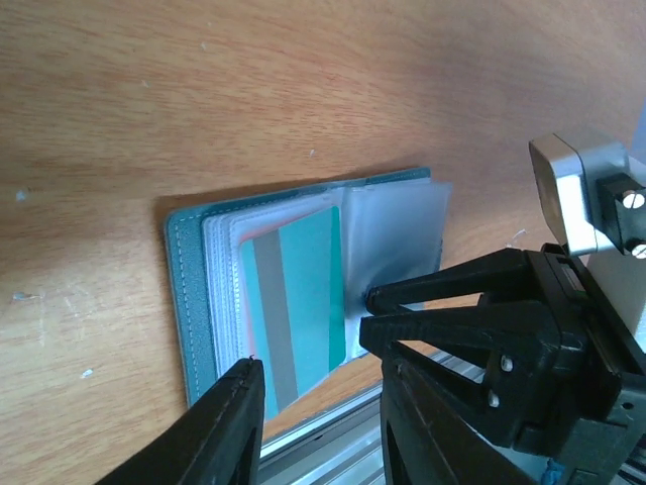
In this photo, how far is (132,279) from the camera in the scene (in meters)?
0.13

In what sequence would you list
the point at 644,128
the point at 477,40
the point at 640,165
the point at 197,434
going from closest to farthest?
the point at 197,434 → the point at 640,165 → the point at 477,40 → the point at 644,128

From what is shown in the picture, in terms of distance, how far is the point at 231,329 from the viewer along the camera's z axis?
0.492 feet

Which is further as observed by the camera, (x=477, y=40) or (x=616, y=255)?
(x=477, y=40)

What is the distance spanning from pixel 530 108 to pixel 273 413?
0.959 ft

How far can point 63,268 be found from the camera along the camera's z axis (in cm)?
11.7

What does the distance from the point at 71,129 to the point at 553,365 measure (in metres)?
0.18

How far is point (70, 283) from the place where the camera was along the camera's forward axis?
120mm

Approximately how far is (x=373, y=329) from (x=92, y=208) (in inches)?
4.86

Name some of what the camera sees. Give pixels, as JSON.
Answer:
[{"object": "clear sleeve page", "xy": [400, 232]}]

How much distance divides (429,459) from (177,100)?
0.399 feet

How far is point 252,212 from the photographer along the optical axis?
14.5 centimetres

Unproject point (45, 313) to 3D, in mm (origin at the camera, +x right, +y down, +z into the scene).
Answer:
(-82, 22, 117)

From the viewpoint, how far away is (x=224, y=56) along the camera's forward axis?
0.442ft

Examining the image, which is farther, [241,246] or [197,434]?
[241,246]

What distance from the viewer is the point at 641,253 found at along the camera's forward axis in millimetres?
131

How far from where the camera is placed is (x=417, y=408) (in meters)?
0.07

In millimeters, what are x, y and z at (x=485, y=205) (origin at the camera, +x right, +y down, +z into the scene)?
(125, -26, 297)
